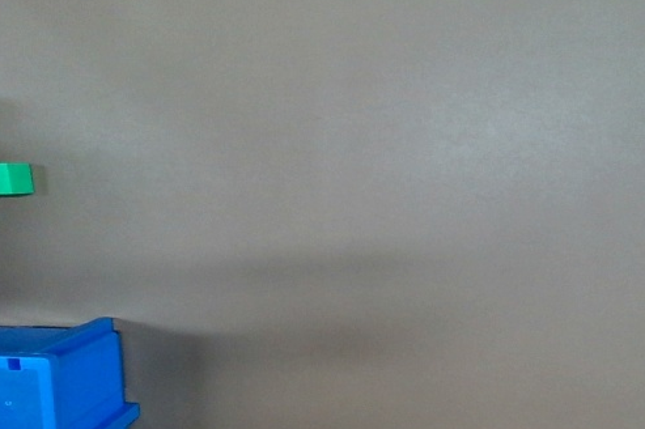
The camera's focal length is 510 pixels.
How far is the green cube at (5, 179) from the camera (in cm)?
57.0
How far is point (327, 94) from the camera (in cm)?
57.4
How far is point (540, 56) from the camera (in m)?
0.552
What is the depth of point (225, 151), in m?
0.593
